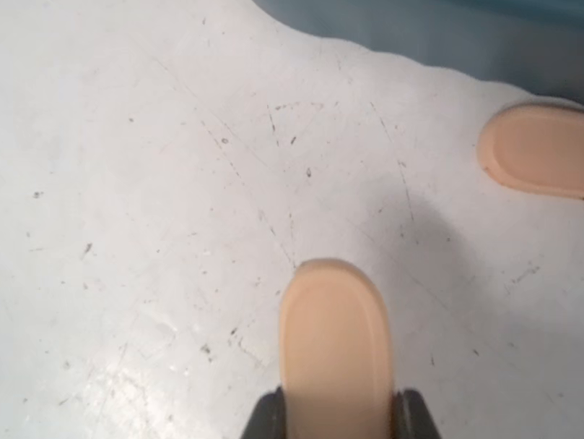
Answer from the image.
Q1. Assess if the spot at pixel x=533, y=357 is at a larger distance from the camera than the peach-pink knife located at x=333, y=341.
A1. yes

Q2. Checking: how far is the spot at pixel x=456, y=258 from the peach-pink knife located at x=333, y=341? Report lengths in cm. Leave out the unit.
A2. 5.2

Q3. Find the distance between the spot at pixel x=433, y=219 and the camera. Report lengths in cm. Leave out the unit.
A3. 13.4

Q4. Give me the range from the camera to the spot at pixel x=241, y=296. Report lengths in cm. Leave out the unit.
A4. 14.3

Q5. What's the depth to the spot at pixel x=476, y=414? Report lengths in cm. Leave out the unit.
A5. 12.7

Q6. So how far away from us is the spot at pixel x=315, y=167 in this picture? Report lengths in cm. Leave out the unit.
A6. 14.3

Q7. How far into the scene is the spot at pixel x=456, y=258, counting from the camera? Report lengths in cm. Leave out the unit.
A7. 13.2

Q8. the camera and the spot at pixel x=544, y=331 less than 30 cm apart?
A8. yes

